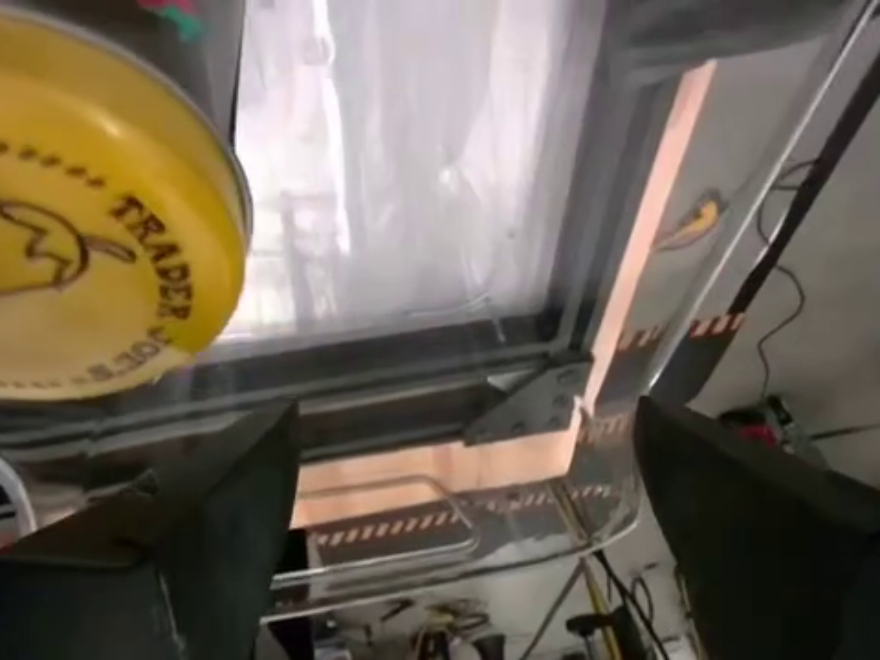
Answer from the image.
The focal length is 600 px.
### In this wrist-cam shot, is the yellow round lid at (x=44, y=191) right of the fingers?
no

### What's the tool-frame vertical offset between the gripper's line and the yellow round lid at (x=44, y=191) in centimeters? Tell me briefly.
Go 4.6 cm up.

